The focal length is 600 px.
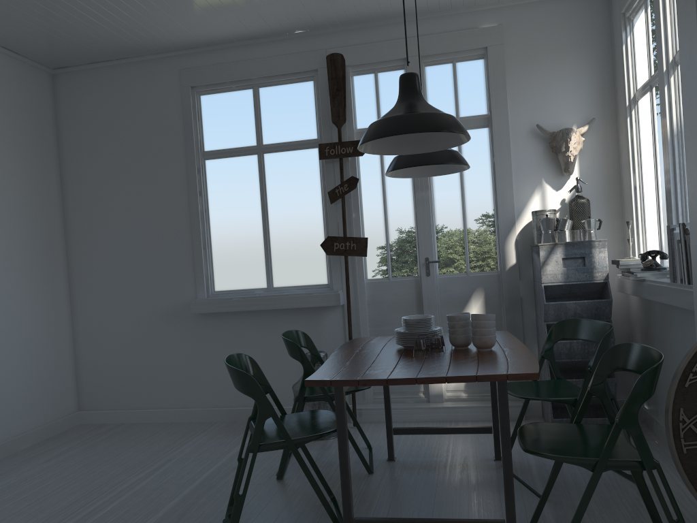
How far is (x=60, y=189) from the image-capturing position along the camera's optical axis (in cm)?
625

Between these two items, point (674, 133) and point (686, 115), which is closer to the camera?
point (686, 115)

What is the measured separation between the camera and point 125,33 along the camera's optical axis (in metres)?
5.42

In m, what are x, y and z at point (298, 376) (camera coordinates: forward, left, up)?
(5.82, 0.48, -1.00)

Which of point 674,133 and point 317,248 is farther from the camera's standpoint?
point 317,248

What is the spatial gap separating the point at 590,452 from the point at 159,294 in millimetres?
4554

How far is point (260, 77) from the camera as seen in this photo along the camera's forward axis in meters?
5.82

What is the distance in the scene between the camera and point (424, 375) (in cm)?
284

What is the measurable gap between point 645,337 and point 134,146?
502 centimetres

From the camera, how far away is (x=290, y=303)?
564 cm

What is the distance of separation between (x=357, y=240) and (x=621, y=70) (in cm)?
261

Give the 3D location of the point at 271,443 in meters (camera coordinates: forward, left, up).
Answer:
(3.16, 0.40, -0.89)

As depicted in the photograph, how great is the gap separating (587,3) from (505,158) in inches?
58.2

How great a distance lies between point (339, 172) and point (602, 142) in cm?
230

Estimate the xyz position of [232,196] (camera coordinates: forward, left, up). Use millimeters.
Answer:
(5954, 1145, 749)

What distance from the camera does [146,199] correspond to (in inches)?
239

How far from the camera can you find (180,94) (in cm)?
596

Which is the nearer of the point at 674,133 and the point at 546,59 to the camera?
the point at 674,133

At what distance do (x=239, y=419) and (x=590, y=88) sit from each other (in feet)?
14.5

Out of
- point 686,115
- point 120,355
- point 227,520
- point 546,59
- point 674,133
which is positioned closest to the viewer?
point 686,115

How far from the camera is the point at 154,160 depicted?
6.04 m

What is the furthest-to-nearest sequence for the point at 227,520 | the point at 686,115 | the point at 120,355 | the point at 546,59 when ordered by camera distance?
the point at 120,355, the point at 546,59, the point at 227,520, the point at 686,115

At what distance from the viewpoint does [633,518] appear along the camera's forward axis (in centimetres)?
325
